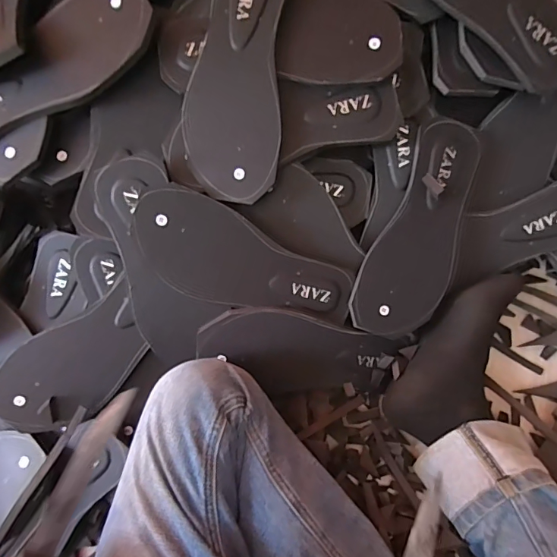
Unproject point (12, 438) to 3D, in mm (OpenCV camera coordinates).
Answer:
(-295, 178, 484)

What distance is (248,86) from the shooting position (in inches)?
17.75

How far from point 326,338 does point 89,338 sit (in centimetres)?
26.6

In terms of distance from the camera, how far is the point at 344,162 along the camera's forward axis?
1.668ft

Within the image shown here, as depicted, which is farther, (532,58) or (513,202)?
(513,202)

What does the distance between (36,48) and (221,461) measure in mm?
449

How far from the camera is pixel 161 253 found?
45.4 centimetres

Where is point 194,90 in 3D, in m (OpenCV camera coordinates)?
(-0.084, -0.190, 0.456)

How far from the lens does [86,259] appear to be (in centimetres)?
50.2

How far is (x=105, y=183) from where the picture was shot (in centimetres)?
44.5

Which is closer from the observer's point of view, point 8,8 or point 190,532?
point 190,532

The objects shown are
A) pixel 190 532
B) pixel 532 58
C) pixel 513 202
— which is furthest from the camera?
pixel 513 202

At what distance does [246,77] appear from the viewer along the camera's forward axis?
1.481 feet

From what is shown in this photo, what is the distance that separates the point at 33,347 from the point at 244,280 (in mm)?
239

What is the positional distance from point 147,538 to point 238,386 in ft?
0.49

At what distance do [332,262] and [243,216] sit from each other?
0.12 meters

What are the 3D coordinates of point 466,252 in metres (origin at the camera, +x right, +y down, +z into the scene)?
(0.224, -0.031, 0.505)

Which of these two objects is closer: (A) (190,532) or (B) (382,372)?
(A) (190,532)

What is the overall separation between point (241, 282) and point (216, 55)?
0.758 feet

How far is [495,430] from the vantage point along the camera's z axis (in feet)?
1.42

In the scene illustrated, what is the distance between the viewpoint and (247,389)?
42.1 cm

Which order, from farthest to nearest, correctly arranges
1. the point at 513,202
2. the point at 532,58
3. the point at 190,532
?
the point at 513,202 > the point at 532,58 > the point at 190,532

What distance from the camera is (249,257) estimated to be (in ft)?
1.54
